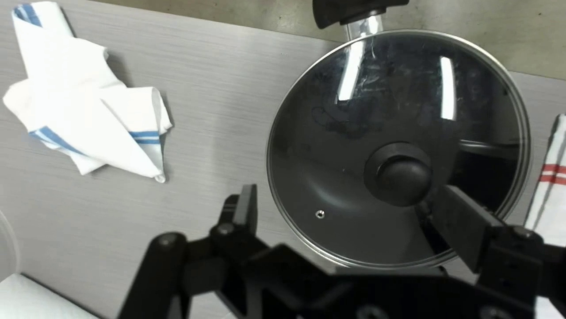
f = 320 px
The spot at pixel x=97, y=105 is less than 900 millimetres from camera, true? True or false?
true
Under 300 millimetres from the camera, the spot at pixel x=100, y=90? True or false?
false
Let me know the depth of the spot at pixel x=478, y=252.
127 millimetres
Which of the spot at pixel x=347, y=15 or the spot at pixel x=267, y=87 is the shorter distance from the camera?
the spot at pixel x=347, y=15
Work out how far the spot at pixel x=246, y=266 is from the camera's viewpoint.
96 millimetres
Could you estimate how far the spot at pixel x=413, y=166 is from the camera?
284 millimetres
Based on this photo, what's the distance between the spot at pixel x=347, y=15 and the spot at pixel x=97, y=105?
305 millimetres
